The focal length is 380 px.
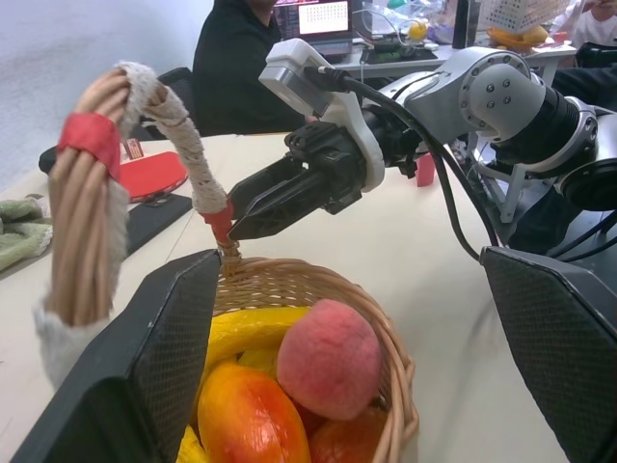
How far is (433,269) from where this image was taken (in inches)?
16.19

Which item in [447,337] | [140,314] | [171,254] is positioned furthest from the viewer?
[171,254]

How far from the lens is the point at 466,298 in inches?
14.71

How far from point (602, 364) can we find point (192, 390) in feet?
0.247

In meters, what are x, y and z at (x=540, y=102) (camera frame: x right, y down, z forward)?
(0.167, -0.094, 0.271)

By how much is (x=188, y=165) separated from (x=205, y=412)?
14.5 cm

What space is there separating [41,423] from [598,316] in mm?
88

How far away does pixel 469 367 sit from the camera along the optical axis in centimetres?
31.3

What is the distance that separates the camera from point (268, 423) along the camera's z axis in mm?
204

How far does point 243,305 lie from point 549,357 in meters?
0.251

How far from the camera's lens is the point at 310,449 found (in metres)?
0.218

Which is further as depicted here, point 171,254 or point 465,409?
point 171,254

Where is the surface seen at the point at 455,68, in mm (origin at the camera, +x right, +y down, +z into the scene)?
(105, -117, 270)

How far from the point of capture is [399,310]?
369mm

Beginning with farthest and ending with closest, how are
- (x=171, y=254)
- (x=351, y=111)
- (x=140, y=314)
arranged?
(x=171, y=254)
(x=351, y=111)
(x=140, y=314)

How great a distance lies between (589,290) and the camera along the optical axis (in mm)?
68

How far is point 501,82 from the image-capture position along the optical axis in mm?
258

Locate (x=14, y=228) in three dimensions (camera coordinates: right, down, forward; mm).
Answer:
(-424, -7, 544)

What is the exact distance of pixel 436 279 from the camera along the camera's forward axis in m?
0.398

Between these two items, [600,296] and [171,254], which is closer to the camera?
[600,296]

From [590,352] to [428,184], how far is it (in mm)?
518

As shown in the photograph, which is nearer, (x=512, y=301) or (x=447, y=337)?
(x=512, y=301)
